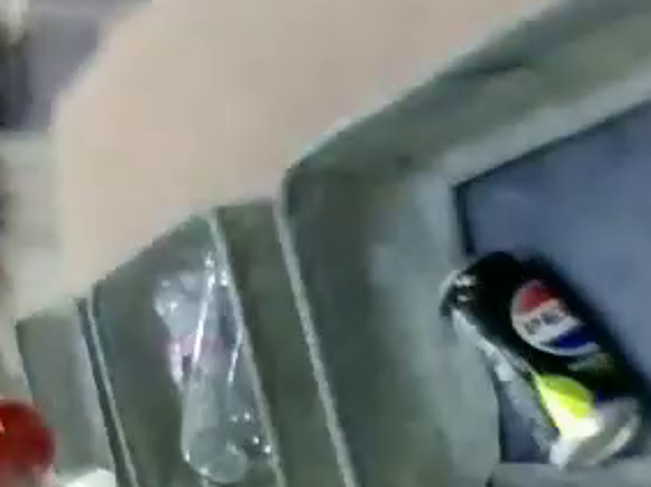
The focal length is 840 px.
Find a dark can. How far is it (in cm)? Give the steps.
Pixel: (566, 377)
Edge pixels: (481, 260), (620, 453)
Apparent span = √((620 − 481)² + (453 − 260)²) = 238 px
Physical span ≈ 11.9 cm
Distance from the camera = focal length × physical span ÷ apparent span = 840 × 11.9 ÷ 238 = 42.0 cm
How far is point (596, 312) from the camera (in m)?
0.413
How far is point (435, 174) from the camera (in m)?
0.471
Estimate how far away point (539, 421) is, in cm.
39.7
